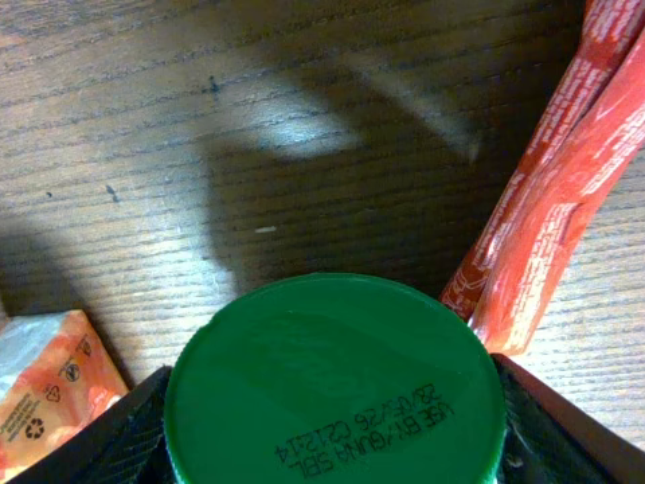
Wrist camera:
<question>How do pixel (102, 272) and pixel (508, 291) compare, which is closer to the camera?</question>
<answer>pixel (508, 291)</answer>
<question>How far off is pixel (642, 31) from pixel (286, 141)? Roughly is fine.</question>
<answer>approx. 66 millimeters</answer>
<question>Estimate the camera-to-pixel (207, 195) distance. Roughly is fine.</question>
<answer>approx. 106 millimeters</answer>
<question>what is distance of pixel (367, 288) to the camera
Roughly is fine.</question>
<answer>approx. 89 millimeters</answer>
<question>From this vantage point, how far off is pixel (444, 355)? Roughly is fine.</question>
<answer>approx. 81 millimeters</answer>
